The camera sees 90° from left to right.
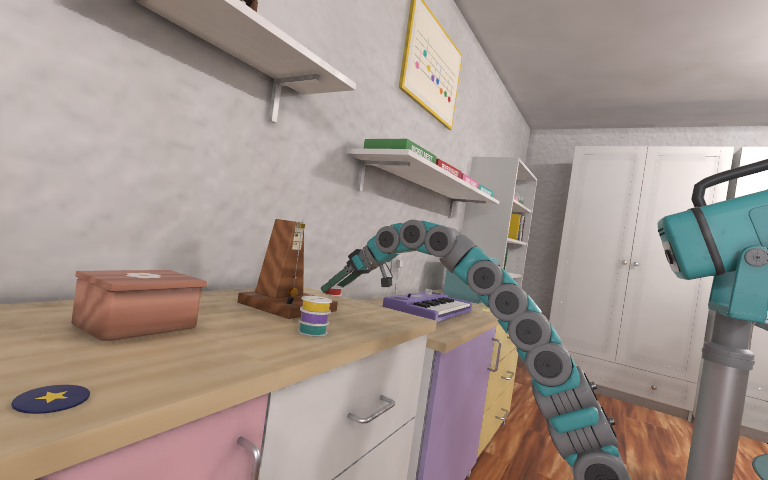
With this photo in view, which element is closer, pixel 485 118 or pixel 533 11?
pixel 533 11

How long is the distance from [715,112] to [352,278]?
3346 millimetres

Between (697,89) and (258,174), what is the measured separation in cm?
301.2

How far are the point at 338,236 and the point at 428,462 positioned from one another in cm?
79.9

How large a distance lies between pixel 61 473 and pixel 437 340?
0.920 m

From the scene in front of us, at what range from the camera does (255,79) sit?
3.419 ft

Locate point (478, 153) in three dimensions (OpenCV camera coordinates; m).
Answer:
(0.653, -0.598, 2.670)

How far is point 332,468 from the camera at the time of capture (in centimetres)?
72.0

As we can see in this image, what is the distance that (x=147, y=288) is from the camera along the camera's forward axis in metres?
0.588

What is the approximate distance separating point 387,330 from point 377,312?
0.589 ft

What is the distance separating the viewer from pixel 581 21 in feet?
6.713

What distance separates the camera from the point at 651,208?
2901mm

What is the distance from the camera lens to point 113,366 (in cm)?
48.1

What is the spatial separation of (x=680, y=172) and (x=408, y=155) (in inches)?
102.36

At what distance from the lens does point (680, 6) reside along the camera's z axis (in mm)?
1825

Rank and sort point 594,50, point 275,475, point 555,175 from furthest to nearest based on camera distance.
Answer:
point 555,175, point 594,50, point 275,475

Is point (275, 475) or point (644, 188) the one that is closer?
point (275, 475)

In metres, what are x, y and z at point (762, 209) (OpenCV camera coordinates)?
(0.526, -0.042, 0.537)

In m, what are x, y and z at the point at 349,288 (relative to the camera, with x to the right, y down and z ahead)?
(-0.138, 0.194, 1.549)

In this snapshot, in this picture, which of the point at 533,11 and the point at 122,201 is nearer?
the point at 122,201

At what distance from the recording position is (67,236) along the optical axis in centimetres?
73.0

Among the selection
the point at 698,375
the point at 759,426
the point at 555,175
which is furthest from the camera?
the point at 555,175

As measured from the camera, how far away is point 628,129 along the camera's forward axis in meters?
3.499
